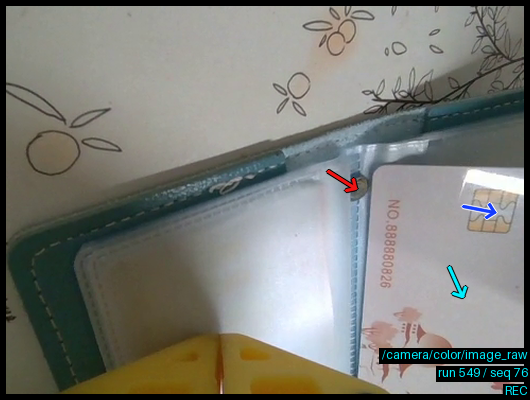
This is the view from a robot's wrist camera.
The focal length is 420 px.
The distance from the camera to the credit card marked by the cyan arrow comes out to 10.6 centimetres.
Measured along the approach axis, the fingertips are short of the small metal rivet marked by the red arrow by 2.5 centimetres.
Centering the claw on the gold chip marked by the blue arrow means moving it 6.4 centimetres right and 2.8 centimetres up.
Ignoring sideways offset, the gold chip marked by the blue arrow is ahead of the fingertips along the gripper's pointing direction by 1.6 centimetres.
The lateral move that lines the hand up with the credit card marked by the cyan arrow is 6.3 centimetres right.
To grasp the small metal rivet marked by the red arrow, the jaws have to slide right.
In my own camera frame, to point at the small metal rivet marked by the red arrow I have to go up.
